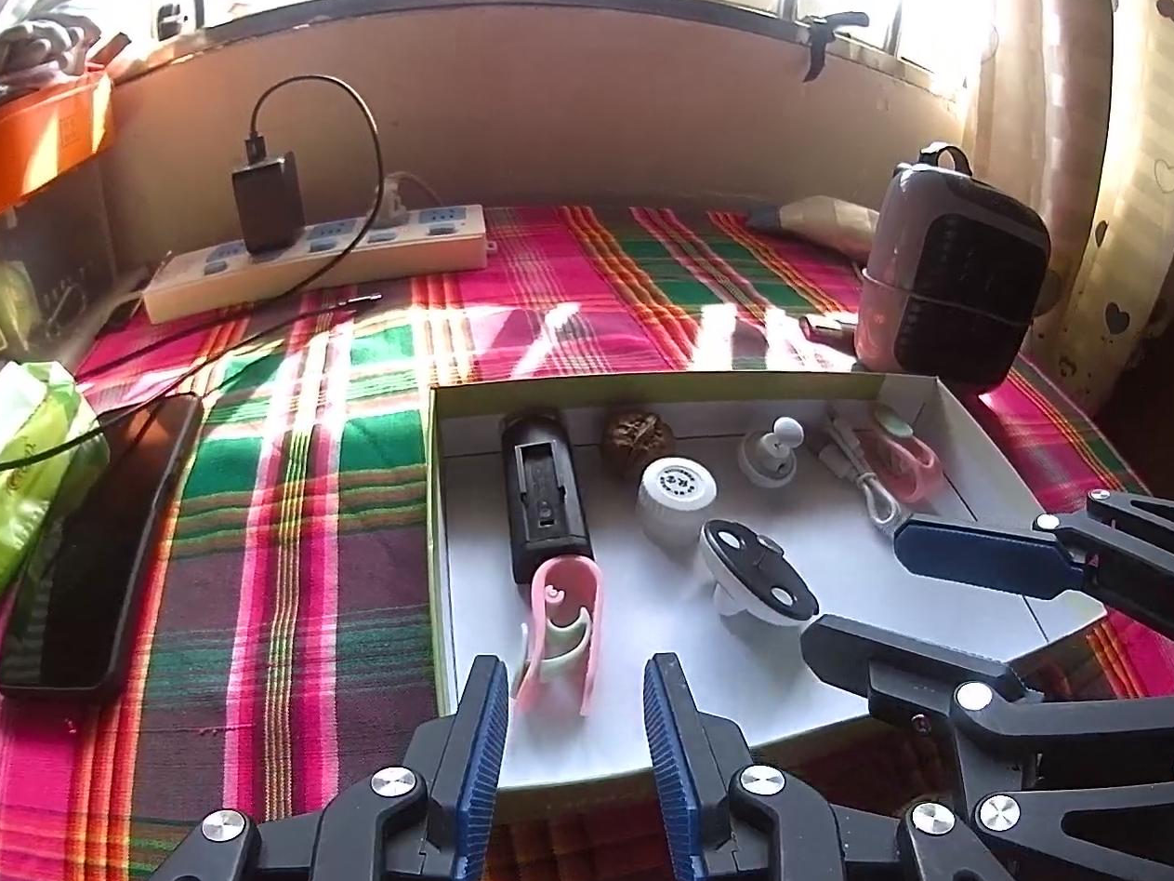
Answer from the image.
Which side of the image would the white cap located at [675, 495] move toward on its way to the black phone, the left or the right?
Left
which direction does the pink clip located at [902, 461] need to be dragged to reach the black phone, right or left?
Left
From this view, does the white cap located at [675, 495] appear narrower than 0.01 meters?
No
